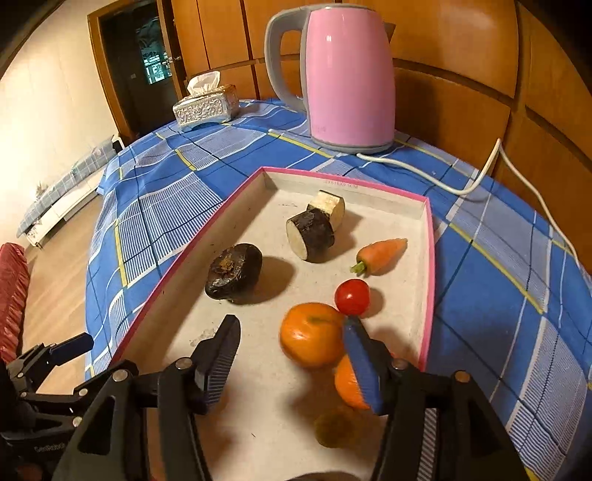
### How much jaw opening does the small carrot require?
roughly 2.1 centimeters

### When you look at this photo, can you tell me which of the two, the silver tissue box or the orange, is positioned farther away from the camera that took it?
The silver tissue box is deeper.

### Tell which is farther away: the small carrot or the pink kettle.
That's the pink kettle.

